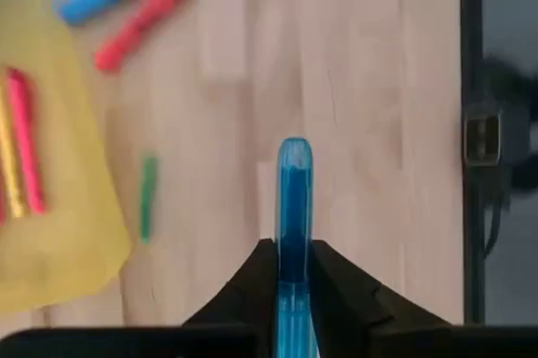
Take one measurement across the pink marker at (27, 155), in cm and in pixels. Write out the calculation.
Actual size: about 13.1 cm
Edges: (16, 70), (35, 212)
Size in pixels = sqrt((35 - 16)^2 + (212 - 70)^2) = 143 px
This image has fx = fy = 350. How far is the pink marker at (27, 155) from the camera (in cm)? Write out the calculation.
Distance from the camera = focal length * actual size / size in pixels = 350 * 13.1 / 143 = 32.1 cm
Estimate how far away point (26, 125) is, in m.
0.323
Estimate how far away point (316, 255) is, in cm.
9.3
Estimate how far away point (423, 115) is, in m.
0.331
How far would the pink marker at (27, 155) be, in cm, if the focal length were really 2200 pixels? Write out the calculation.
Distance from the camera = focal length * actual size / size in pixels = 2200 * 13.1 / 143 = 201.5 cm
